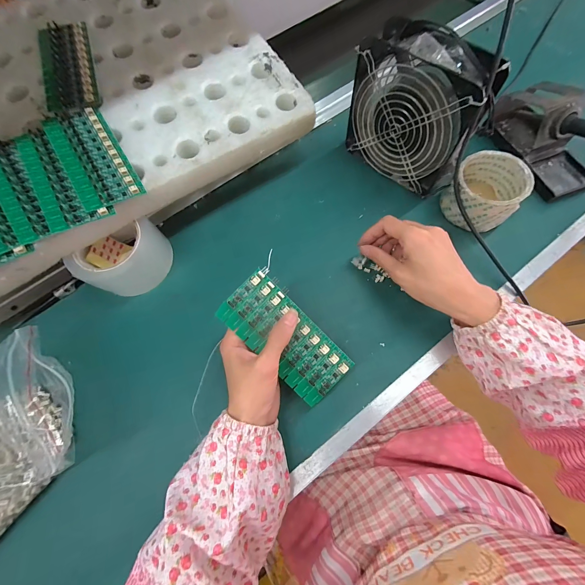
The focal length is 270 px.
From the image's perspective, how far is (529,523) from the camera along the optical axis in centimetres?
32.3

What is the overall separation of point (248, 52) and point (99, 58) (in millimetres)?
194

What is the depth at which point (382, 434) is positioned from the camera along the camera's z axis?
419 mm

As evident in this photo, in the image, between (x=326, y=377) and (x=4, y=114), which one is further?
(x=4, y=114)

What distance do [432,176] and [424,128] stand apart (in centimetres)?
6.6

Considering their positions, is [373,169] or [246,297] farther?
[373,169]

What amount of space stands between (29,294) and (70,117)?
0.821 feet

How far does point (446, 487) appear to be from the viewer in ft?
1.095

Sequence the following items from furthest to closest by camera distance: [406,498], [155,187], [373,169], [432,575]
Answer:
1. [373,169]
2. [406,498]
3. [155,187]
4. [432,575]

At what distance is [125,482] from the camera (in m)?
0.325

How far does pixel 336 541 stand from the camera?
34.1 centimetres

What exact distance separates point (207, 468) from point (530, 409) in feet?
1.035

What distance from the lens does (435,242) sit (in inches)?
10.26

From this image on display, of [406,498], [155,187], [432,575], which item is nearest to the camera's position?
[432,575]

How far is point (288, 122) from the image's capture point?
0.335 m

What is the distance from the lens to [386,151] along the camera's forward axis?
14.40 inches

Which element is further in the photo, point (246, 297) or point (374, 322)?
point (374, 322)

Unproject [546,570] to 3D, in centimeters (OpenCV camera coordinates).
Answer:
(17.1, 18.7, 17.9)

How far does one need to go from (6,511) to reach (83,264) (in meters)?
0.253

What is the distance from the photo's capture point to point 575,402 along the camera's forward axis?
0.788ft

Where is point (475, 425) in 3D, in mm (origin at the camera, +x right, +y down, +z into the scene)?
(282, 206, 410)

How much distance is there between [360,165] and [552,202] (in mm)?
266

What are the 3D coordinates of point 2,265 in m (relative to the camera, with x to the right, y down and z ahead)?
(-0.301, -0.028, 0.276)
